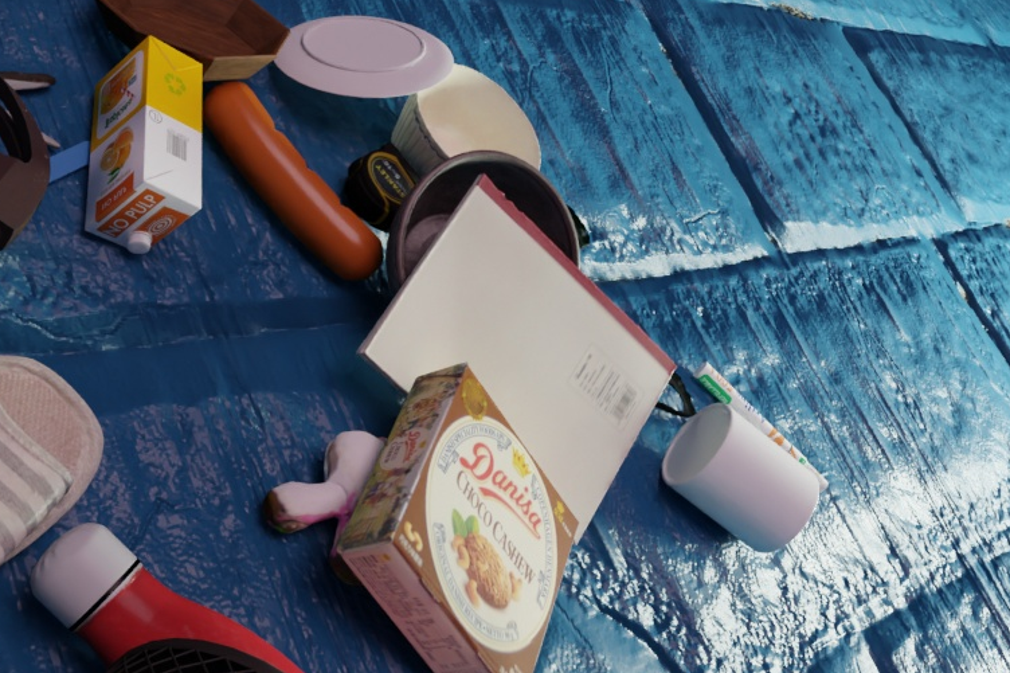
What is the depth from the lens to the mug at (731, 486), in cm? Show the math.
Edges: (679, 429), (805, 527)
Actual size across the line of sight ≈ 12.1 cm
Size in pixels = √((805 - 679)² + (527 - 429)²) = 160 px
Focal length ≈ 1230 px
Distance = focal length · actual size / size in pixels = 1230 · 12.1 / 160 = 93.0 cm
